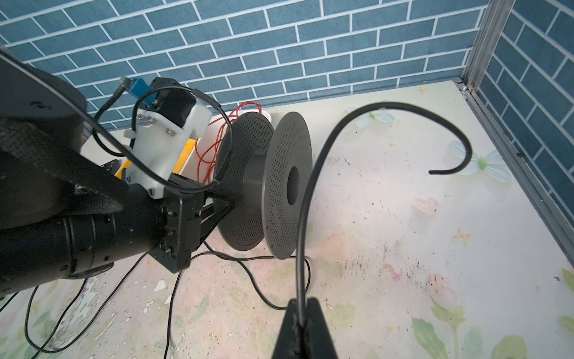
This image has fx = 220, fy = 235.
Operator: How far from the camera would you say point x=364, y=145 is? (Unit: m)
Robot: It's about 0.486 m away.
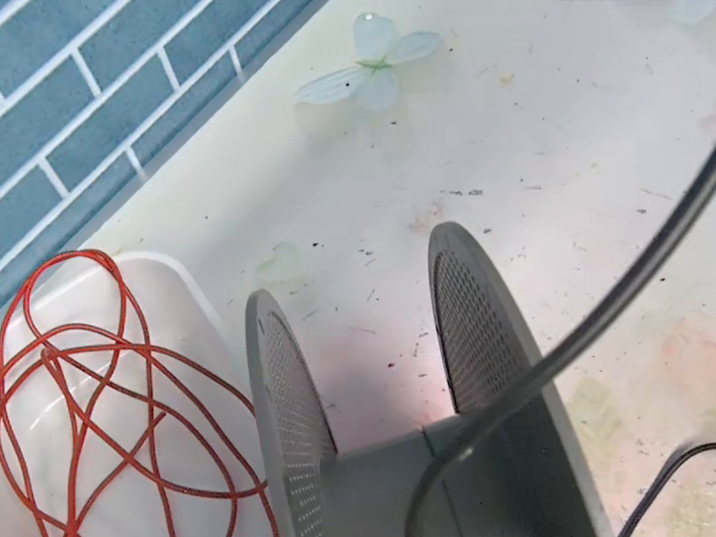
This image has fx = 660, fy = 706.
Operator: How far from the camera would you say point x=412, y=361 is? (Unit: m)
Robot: It's about 0.392 m away.
